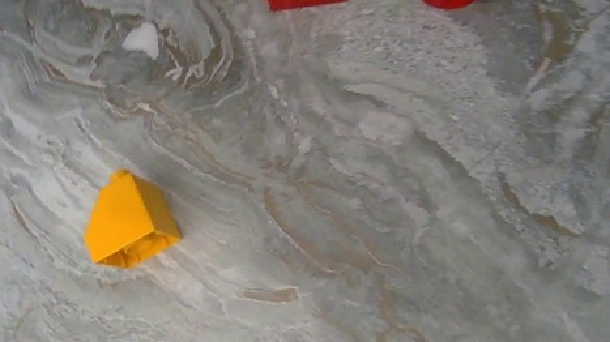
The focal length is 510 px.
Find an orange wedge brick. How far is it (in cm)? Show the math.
Pixel: (129, 221)
Endpoints: (85, 238), (164, 198)
Apparent size = sqrt((164 - 85)^2 + (238 - 198)^2) = 89 px
True size: about 4.1 cm
Depth = focal length * true size / apparent size = 510 * 4.1 / 89 = 23.5 cm
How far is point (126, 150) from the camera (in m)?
0.26
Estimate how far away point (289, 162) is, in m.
0.24
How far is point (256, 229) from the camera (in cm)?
23.8
